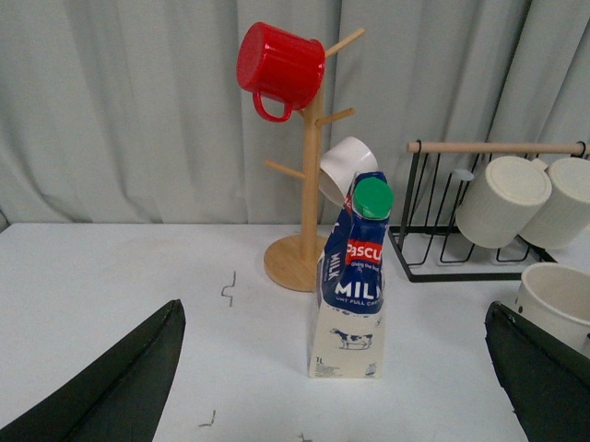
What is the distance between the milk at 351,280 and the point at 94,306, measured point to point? 34.7cm
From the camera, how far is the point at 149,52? 45.8cm
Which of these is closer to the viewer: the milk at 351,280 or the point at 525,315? The milk at 351,280
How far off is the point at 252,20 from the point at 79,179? 35.3cm
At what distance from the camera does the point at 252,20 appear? 44.8cm
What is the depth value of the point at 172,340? 9.2cm
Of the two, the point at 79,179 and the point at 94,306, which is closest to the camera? The point at 94,306
